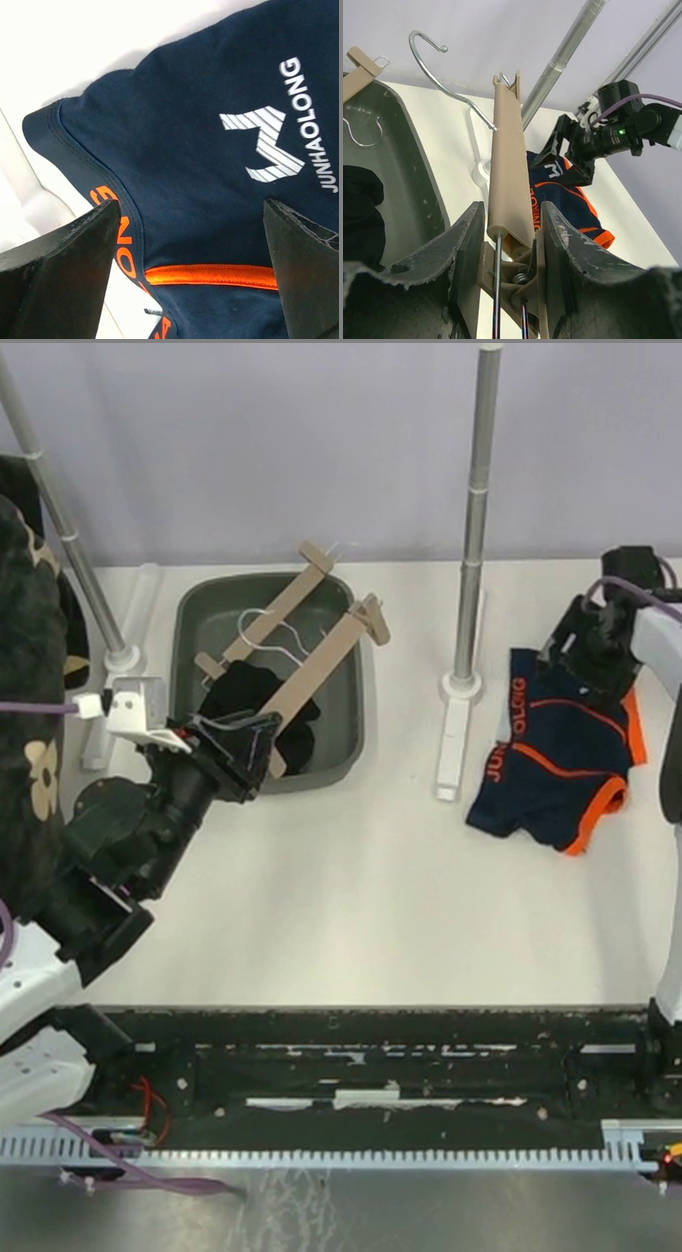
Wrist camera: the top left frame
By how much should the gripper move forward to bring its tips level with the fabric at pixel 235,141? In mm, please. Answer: About 11 millimeters, forward only.
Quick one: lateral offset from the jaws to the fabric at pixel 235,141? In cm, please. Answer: Close to 2.0 centimeters right.
